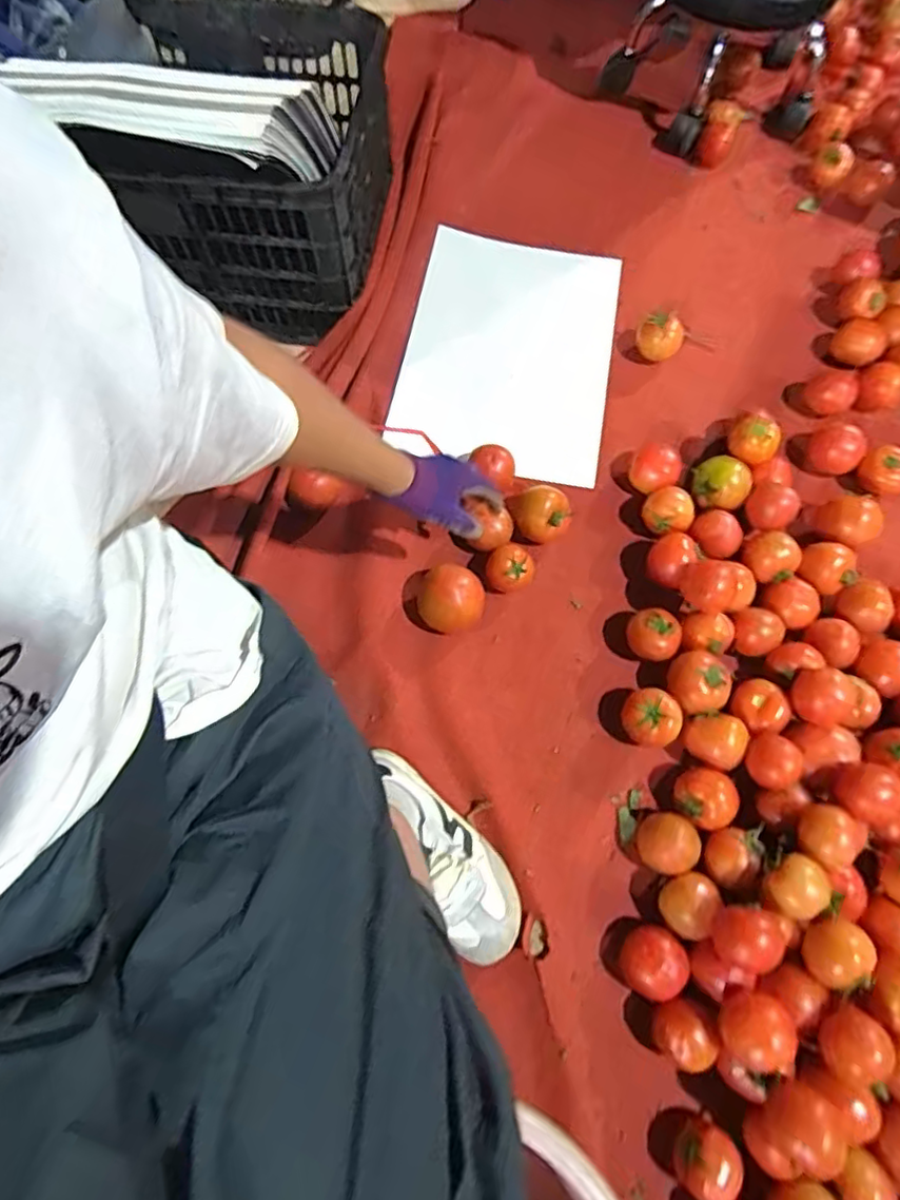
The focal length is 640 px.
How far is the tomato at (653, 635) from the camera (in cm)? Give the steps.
Edge pixels: (625, 635), (682, 635)
Actual size ≈ 6.9 cm
Apparent size = 682 - 625 = 57 px
Distance = focal length × actual size / apparent size = 640 × 6.9 / 57 = 77.5 cm
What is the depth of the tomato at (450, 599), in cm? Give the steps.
Edge pixels: (450, 563), (450, 634)
Actual size ≈ 8.8 cm
Apparent size = 634 - 563 = 71 px
Distance = focal length × actual size / apparent size = 640 × 8.8 / 71 = 79.3 cm
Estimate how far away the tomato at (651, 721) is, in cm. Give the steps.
Edge pixels: (619, 718), (683, 718)
Actual size ≈ 7.3 cm
Apparent size = 683 - 619 = 64 px
Distance = focal length × actual size / apparent size = 640 × 7.3 / 64 = 73.0 cm
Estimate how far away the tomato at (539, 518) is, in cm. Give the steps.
Edge pixels: (508, 510), (572, 510)
Actual size ≈ 8.3 cm
Apparent size = 572 - 508 = 64 px
Distance = focal length × actual size / apparent size = 640 × 8.3 / 64 = 83.0 cm
